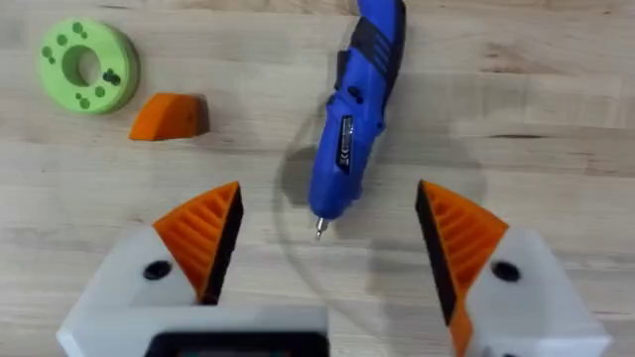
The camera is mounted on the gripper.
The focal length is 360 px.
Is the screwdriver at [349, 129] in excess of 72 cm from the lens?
No
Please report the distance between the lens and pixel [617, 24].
The range from the camera to pixel [617, 24] is 32.6 cm.
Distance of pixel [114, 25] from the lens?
The distance from the camera to pixel [114, 25] is 35.1 cm.
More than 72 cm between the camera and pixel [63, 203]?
No
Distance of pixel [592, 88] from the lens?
Relative to the camera, pixel [592, 88] sits at a depth of 33.5 cm.
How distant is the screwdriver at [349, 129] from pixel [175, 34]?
The direct distance between pixel [175, 34] and the screwdriver at [349, 129] works out to 19.5 cm.
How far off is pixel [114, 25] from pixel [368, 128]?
distance from pixel [368, 128] to pixel [114, 25] is roughly 26.6 cm
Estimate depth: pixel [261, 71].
The depth at pixel [261, 71] is 35.0 cm.
